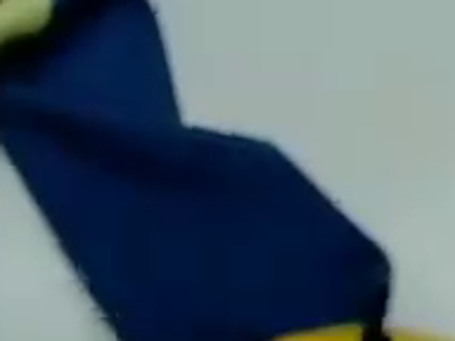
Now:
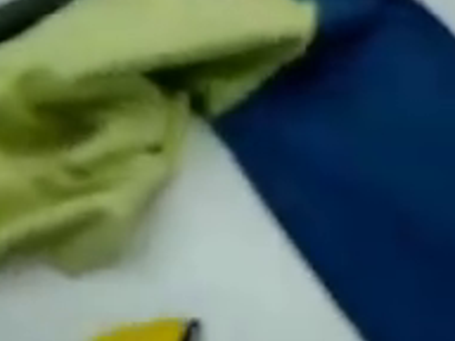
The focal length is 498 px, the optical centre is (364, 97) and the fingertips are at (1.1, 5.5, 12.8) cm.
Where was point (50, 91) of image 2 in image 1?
out of view
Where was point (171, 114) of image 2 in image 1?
out of view
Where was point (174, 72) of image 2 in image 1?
out of view
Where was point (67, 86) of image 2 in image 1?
out of view
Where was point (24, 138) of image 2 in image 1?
out of view
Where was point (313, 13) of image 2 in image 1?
[50, 2]
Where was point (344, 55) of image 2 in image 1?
[82, 32]
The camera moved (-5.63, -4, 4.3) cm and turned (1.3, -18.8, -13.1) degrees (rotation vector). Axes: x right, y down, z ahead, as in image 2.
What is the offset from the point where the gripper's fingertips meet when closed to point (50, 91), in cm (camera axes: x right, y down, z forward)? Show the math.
Same point in image 1: out of view, so can't triangulate
Estimated depth ≈ 22.1 cm
Right of the camera ≈ -16.2 cm
Down from the camera ≈ -0.4 cm
From the fingertips = (right, down, depth) − fingertips = (-16.2, -0.4, 22.1) − (1.1, 5.5, 12.8) = (-17.3, -5.9, 9.3) cm
Between the fingers? no
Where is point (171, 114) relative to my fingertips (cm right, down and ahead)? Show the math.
Same point in image 1: out of view, so can't triangulate
Estimated depth ≈ 24.9 cm
Right of the camera ≈ -10.2 cm
Down from the camera ≈ 0.9 cm
From the fingertips = (right, down, depth) − fingertips = (-10.2, 0.9, 24.9) − (1.1, 5.5, 12.8) = (-11.3, -4.6, 12.1) cm
Between the fingers? no
